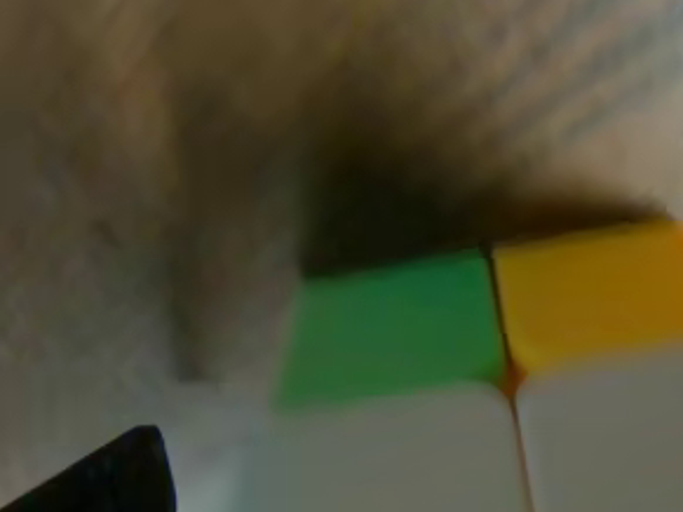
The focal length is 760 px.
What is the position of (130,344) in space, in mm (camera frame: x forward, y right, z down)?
(107, -27, 11)

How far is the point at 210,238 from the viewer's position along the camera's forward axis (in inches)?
3.87

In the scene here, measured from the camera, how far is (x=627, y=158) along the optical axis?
8.7 cm

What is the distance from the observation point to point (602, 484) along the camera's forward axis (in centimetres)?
6.2

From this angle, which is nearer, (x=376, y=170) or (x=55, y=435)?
(x=376, y=170)

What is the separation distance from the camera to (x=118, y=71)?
8.9 centimetres

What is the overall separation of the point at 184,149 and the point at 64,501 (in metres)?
0.039

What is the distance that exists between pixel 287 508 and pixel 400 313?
27mm

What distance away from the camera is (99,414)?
0.114m

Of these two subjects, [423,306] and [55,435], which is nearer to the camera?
[423,306]

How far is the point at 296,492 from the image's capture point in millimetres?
69

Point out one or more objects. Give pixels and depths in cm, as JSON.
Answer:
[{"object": "cube", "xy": [548, 452], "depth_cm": 6.6}]

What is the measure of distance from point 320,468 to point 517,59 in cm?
4.8

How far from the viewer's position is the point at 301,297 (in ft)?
0.319

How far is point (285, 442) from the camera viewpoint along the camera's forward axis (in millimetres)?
74

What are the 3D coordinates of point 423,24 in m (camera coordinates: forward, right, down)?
(0.082, 0.009, -0.026)
